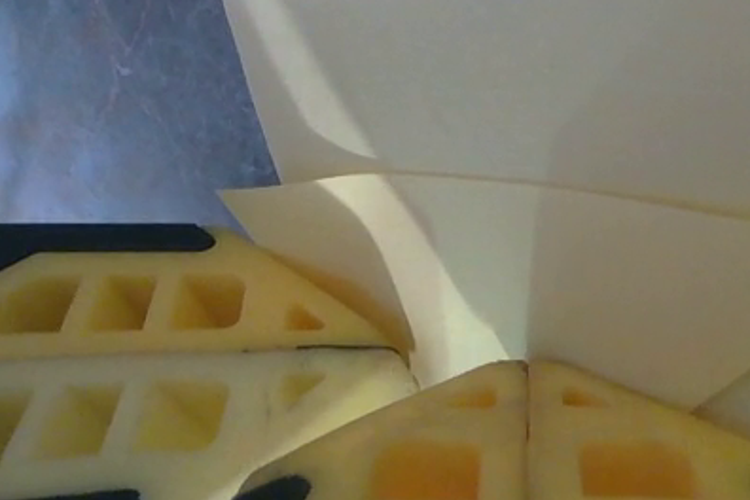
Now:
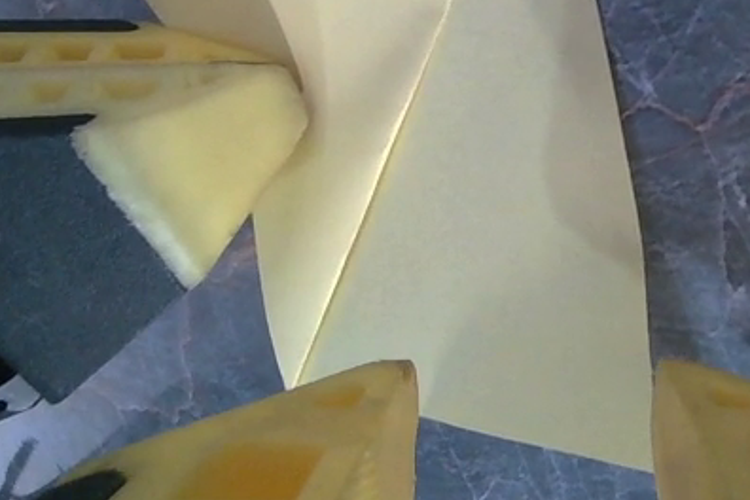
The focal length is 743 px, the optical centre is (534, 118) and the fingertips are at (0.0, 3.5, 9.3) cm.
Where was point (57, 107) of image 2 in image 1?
[91, 469]
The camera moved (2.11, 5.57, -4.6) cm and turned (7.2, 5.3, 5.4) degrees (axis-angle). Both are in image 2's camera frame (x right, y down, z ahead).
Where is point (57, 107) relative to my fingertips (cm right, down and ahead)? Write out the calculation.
Same point in image 1: (91, 469)
Lens distortion: small
Corrected for the turn = (91, 469) rotated by (-7.2, -5.3, -5.4) degrees = (-3, 670)
Shift in y = 670 - 107 = 563 px
Pixels from centre = 670 - 118 = 552 px
Depth = (focal length · move down - pixels from centre · move ahead) / shift = (743 · 5.57 - 552 · (-4.6)) / 563 = (4138.51 - (-2539.2)) / 563 = 6677.71 / 563 = 11.9 cm
Right of the camera = (x - centre x) · depth / focal length = (57 - 534) · 11.9 / 743 = -7.6 cm
Down from the camera = (y - centre y) · depth / focal length = (107 - 118) · 11.9 / 743 = -0.2 cm
From the fingertips = (right, down, depth) - fingertips = (-7.6, -0.2, 11.9) - (0.0, 3.5, 9.3) = (-7.6, -3.7, 2.6) cm
Would closing now pinch that exact spot? no
